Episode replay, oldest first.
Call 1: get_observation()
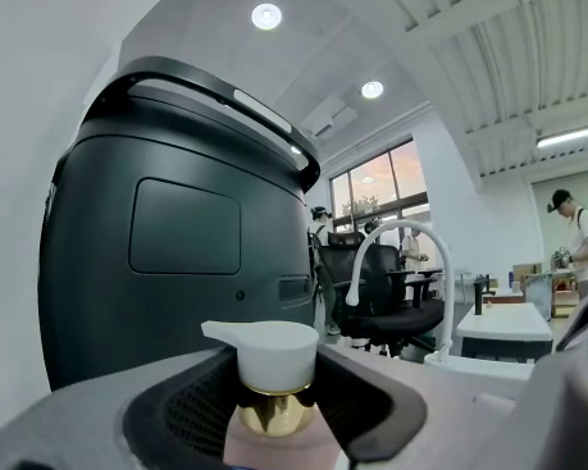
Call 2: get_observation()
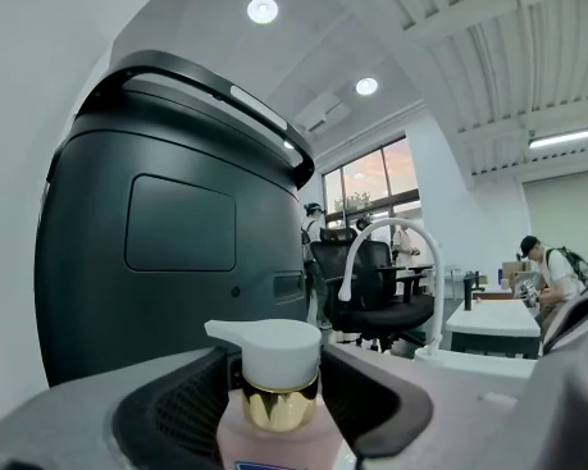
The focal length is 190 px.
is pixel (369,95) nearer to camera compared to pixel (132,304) no
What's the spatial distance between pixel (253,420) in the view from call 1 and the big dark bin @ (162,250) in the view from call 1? 0.213 meters
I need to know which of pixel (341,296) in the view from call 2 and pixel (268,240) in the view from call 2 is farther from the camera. pixel (341,296) in the view from call 2
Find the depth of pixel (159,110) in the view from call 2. 0.223 meters
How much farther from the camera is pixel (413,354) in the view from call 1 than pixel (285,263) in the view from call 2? 1.020 meters
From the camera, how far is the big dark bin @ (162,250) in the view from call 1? 0.207 meters
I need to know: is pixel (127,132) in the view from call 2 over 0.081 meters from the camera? yes
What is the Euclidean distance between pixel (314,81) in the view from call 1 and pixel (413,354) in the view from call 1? 5.446 meters
